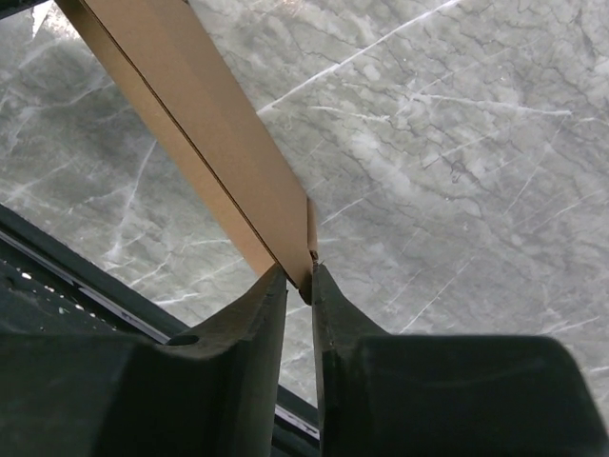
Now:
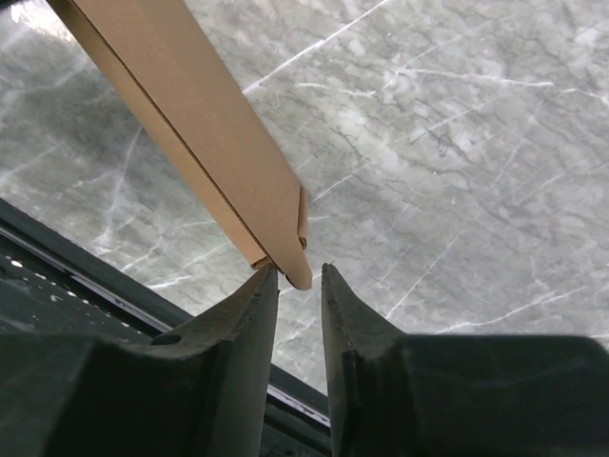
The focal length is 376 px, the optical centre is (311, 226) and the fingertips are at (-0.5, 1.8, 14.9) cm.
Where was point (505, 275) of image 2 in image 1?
[516, 303]
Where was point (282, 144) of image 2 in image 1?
[293, 165]
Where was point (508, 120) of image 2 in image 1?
[524, 148]
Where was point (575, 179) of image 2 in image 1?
[591, 208]
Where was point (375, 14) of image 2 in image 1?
[391, 40]
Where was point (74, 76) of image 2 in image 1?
[90, 95]
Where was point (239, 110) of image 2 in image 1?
[252, 124]
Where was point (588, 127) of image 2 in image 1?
[606, 156]
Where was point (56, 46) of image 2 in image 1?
[73, 65]
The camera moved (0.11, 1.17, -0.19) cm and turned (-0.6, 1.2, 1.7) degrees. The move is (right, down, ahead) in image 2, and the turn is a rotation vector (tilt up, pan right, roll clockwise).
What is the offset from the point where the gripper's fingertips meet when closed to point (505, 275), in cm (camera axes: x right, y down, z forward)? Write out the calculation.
Same point in image 1: (516, 303)
Lens distortion: small
Without the rotation = (516, 303) rotated by (0.6, -1.2, -1.7) degrees = (508, 292)
Disparity in y = 292 - 275 = 17 px
Pixels from centre = 292 - 226 = 66 px
Depth = (focal length × move down - pixels from centre × move ahead) / disparity = (376 × 1.17 - 66 × (-0.19)) / 17 = (439.92 - (-12.54)) / 17 = 452.46 / 17 = 26.6 cm
Right of the camera ≈ 13.9 cm
Down from the camera ≈ 3.5 cm
From the fingertips = (right, down, depth) - fingertips = (13.9, 3.5, 26.6) - (-0.5, 1.8, 14.9) = (14.4, 1.7, 11.7) cm
Would closing now pinch that exact spot? no
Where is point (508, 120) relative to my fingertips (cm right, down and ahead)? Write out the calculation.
Same point in image 1: (524, 148)
Lens distortion: small
Without the rotation = (524, 148) rotated by (0.6, -1.2, -1.7) degrees = (512, 139)
Disparity in y = 139 - 120 = 19 px
Pixels from centre = 139 - 226 = -87 px
Depth = (focal length × move down - pixels from centre × move ahead) / disparity = (376 × 1.17 - (-87) × (-0.19)) / 19 = (439.92 - 16.53) / 19 = 423.39 / 19 = 22.3 cm
Right of the camera = (x - centre x) × depth / focal length = (508 - 311) × 22.3 / 376 = 11.7 cm
Down from the camera = (y - centre y) × depth / focal length = (120 - 226) × 22.3 / 376 = -6.3 cm
From the fingertips = (right, down, depth) - fingertips = (11.7, -6.3, 22.3) - (-0.5, 1.8, 14.9) = (12.2, -8.1, 7.4) cm
Would closing now pinch that exact spot? no
